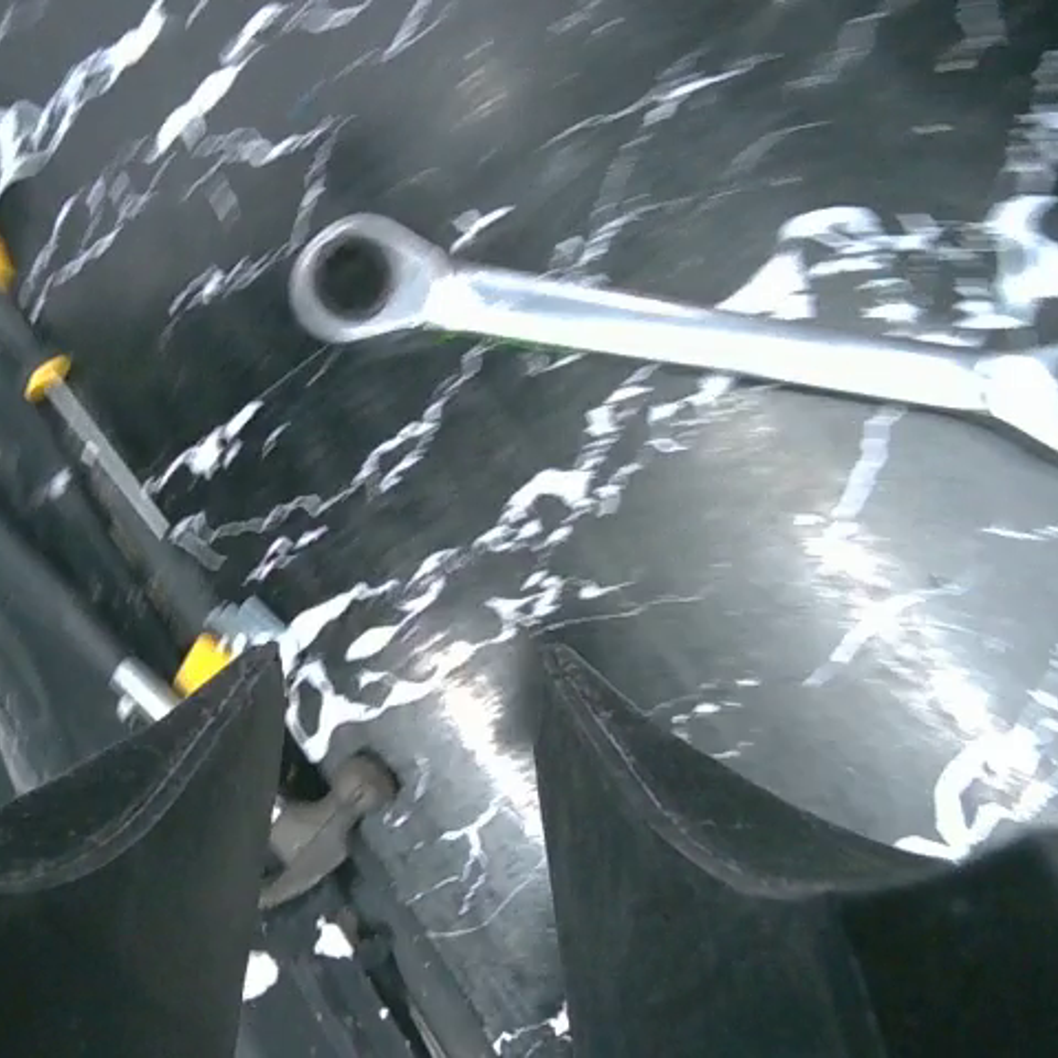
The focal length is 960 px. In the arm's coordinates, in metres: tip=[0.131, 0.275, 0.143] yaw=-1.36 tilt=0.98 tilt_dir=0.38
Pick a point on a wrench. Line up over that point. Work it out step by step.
Wrench: pixel (378, 285)
Going straight down, the gripper lands at: (517, 643)
Gap right in the image ~ -0.039 m
Gap up in the image ~ 0.106 m
Image right, in the arm's axes = (cos(yaw), sin(yaw)) = (cos(-1.36), sin(-1.36)) = (0.209, -0.978)
Image up, in the arm's axes = (-sin(yaw), cos(yaw)) = (0.978, 0.209)
Move = gap right * image right + gap up * image up = -0.039 * (0.209, -0.978) + 0.106 * (0.978, 0.209) = (0.096, 0.060) m
New position = tip + move = (0.131, 0.275) + (0.096, 0.060) = (0.227, 0.335) m
Distance to move = sqrt(0.096**2 + 0.060**2) = 0.113 m
Lined up before moving (within 0.02 m)? 0.113 >= 0.02, so no
